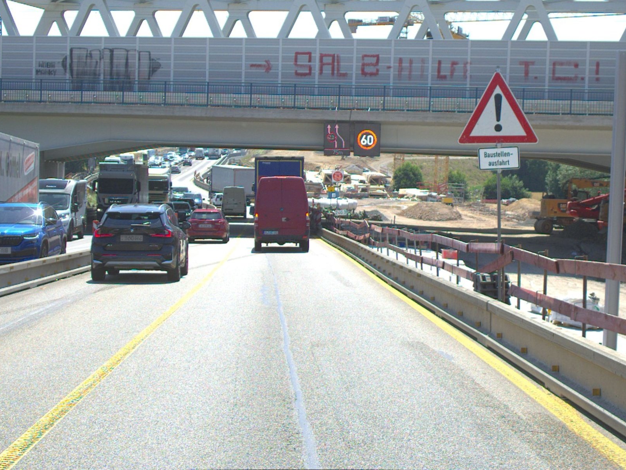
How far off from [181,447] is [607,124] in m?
59.3

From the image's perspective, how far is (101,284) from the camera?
26.1 meters

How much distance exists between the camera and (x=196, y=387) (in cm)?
1148

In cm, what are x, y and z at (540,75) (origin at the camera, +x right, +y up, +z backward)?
(1341, 935, -7914)

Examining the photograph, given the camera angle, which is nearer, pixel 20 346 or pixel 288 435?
pixel 288 435

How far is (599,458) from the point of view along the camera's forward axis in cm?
848

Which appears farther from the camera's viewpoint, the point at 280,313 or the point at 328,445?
the point at 280,313

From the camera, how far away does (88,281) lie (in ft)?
91.1

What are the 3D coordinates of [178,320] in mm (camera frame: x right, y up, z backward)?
(-1850, -1161, -18422)

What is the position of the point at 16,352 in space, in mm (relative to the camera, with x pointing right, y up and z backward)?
(-3116, -1227, -14045)

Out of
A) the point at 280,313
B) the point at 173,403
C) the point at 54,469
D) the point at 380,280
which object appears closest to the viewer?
the point at 54,469

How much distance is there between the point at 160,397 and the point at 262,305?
10325 millimetres

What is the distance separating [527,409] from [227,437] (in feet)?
8.94

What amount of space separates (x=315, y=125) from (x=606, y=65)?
19.2m

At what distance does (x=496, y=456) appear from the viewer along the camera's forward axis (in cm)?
849

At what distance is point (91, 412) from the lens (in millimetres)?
10075

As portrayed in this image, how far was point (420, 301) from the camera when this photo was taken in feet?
73.5

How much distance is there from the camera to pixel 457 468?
808cm

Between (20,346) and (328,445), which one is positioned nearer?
(328,445)

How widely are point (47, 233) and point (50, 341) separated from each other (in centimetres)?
1607

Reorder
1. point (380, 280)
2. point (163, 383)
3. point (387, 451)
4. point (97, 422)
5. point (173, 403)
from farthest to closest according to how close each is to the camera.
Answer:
point (380, 280) → point (163, 383) → point (173, 403) → point (97, 422) → point (387, 451)

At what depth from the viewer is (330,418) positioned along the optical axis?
32.5ft

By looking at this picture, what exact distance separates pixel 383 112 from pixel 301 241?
22.7m
